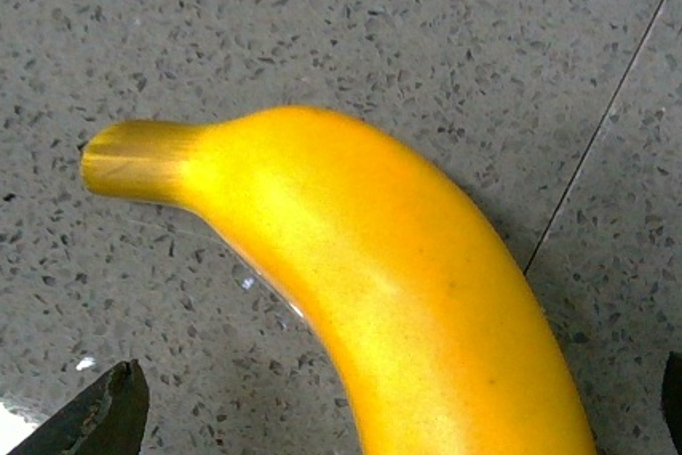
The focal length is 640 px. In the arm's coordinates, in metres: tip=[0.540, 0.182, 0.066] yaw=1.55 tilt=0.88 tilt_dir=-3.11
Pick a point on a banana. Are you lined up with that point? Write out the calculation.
Banana: pixel (416, 296)
Where the gripper would land if lowered vertically: (383, 373)
Error right in the image ≈ 0.005 m
Error up in the image ≈ 0.012 m
Image right, in the arm's axes = (cos(yaw), sin(yaw)) = (cos(1.55), sin(1.55)) = (0.021, 1.000)
Image up, in the arm's axes = (-sin(yaw), cos(yaw)) = (-1.000, 0.021)
Move = error right * image right + error up * image up = 0.005 * (0.021, 1.000) + 0.012 * (-1.000, 0.021) = (-0.012, 0.005) m
New position = tip + move = (0.540, 0.182) + (-0.012, 0.005) = (0.528, 0.187) m
Distance to move = sqrt((-0.012)^2 + 0.005^2) = 0.013 m
Lined up (within 0.02 m)? 0.013 < 0.02, so yes
